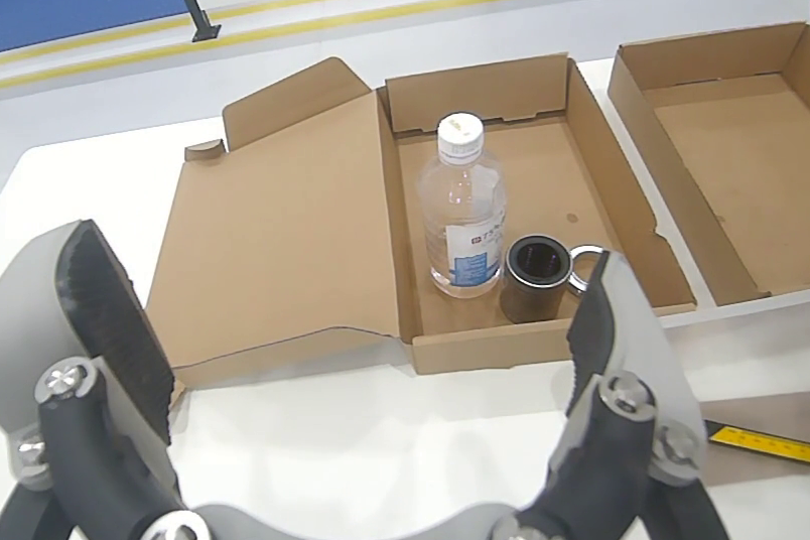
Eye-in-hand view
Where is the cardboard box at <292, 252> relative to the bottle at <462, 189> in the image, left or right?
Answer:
left
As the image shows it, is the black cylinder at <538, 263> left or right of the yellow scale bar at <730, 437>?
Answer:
left
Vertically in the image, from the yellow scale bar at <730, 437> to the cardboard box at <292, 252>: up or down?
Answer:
up
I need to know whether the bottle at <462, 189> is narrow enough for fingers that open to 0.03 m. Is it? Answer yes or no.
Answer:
No
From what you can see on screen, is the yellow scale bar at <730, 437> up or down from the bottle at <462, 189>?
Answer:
down
